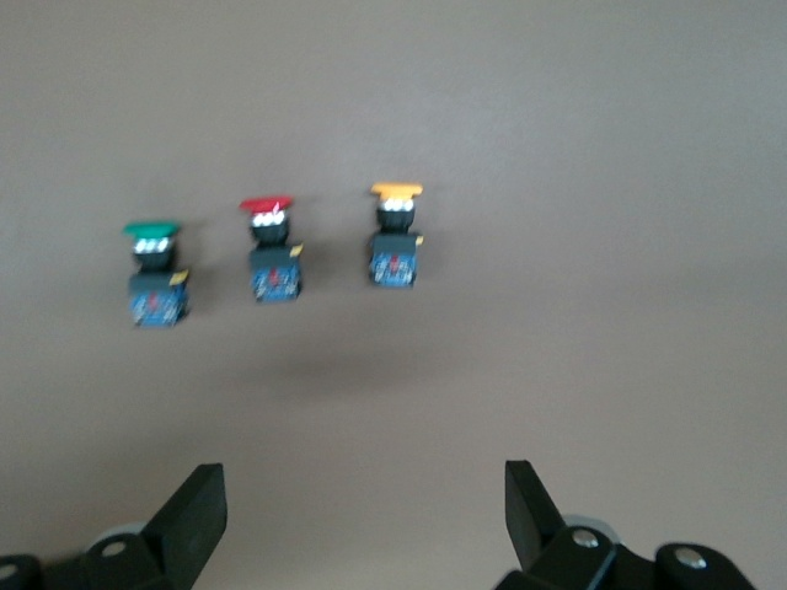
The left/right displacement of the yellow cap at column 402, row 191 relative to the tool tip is 2 cm right.
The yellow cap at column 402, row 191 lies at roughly 36 cm from the camera.
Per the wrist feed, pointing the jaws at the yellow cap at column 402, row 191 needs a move up.
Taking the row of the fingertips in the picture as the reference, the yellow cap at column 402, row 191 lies above it.
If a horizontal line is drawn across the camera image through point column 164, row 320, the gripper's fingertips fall below it.
